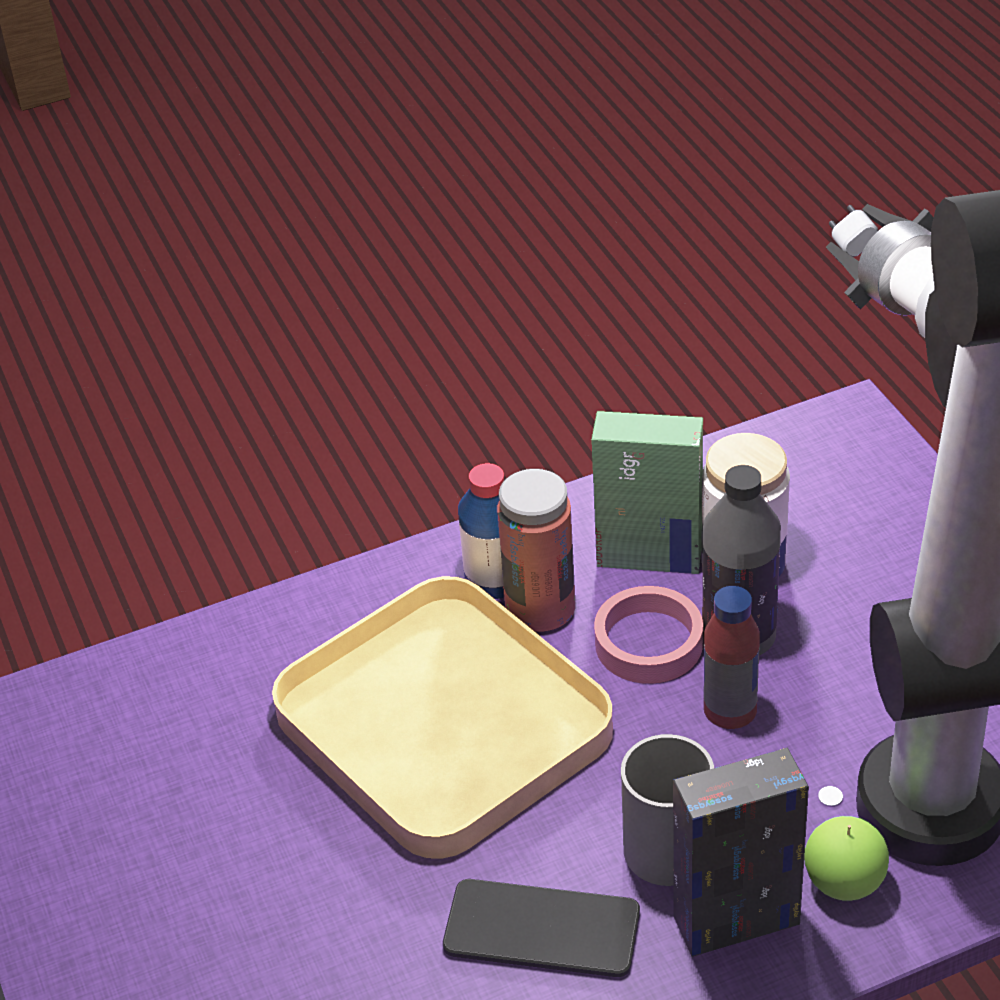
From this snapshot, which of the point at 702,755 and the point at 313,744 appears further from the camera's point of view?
the point at 313,744

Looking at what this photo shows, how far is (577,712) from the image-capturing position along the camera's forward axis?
180.3cm

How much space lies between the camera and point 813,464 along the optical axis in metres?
2.017

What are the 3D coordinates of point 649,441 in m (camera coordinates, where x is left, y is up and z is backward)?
(-0.128, 0.050, -1.820)

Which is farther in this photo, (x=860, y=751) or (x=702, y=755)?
(x=860, y=751)

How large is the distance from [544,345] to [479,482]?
1624 mm

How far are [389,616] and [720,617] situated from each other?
12.78 inches

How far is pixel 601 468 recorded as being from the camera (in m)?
1.848

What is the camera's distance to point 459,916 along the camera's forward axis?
5.417 feet

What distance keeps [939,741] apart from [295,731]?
53.5 centimetres

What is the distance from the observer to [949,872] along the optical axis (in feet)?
5.461

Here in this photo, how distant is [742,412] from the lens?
329.5 cm

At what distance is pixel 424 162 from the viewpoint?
3.846 m

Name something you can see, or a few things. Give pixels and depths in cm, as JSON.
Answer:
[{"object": "jar", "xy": [537, 549], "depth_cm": 180.1}, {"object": "bottle", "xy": [731, 660], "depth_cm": 172.6}]

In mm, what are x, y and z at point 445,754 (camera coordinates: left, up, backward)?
(46, -213, -1778)

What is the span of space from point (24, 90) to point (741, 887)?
9.429 ft

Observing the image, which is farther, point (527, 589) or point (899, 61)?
point (899, 61)

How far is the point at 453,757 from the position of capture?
1.775 metres
